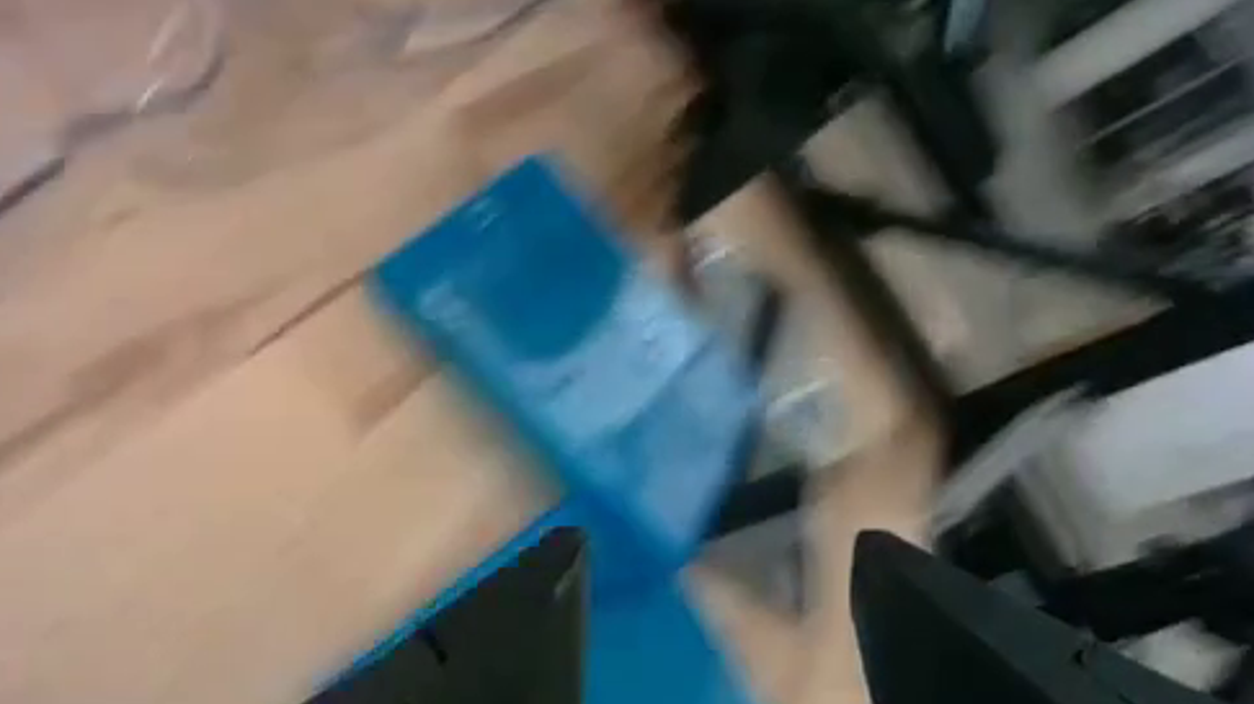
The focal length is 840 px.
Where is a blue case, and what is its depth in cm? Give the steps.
Location: (594, 375)
Endpoints: (469, 201), (703, 525)
Size in pixels = sqrt((703 - 469)**2 + (525 - 201)**2) = 400 px
Actual size ~ 18.4 cm
Depth = focal length * actual size / size in pixels = 840 * 18.4 / 400 = 38.6 cm
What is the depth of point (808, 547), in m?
0.479
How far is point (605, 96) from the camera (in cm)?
55.8
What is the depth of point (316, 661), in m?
0.264
